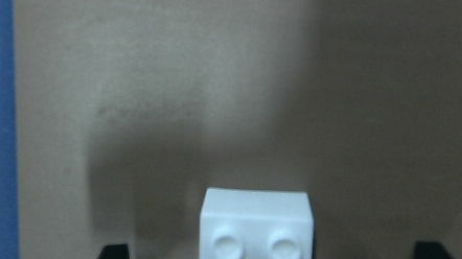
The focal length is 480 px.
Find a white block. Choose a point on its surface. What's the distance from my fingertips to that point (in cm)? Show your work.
Where the fingertips would meet: at (274, 250), depth ≈ 16.0 cm
White block: at (256, 234), depth ≈ 14.2 cm
Ahead = object depth - fingertip depth = 14.2 - 16.0 = -1.8 cm
Right of the fingertips ≈ -0.7 cm
Down from the fingertips ≈ -1.1 cm
Distance = √(ahead² + right² + down²) = √((-1.8)² + (-0.7)² + (-1.1)²) = 2.2 cm
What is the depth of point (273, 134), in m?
0.16
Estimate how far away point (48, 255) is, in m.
0.17
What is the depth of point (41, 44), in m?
0.16
